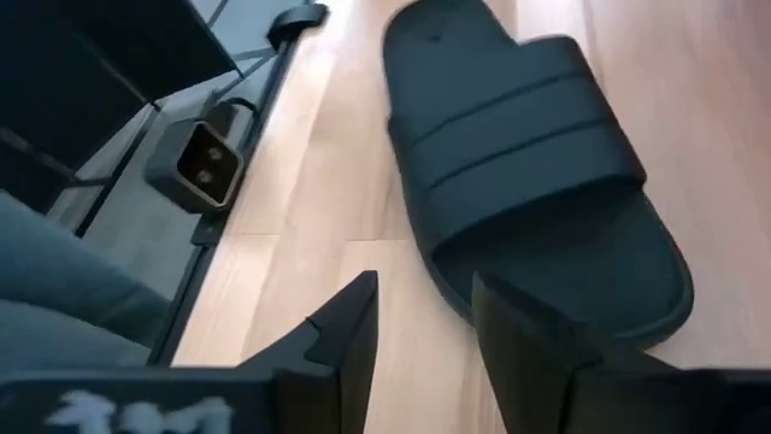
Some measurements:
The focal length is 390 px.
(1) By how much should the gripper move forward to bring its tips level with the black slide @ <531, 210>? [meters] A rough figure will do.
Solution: Around 0.05 m
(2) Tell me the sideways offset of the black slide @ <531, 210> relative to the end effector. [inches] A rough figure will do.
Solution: 2 in right
